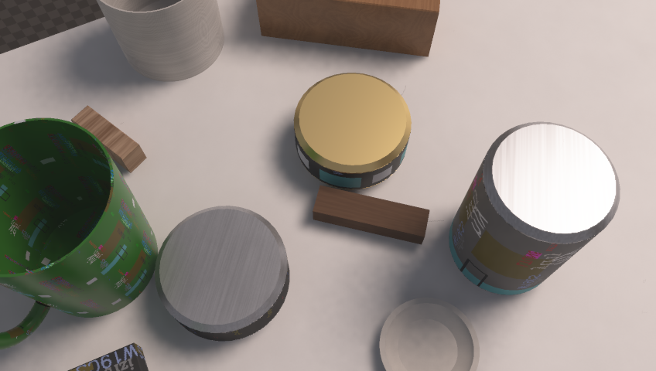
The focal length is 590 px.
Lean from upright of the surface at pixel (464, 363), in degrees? 51
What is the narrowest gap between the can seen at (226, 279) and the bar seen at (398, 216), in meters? 0.031
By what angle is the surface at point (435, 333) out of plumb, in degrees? 90
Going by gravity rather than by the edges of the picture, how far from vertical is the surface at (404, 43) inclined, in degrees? 0
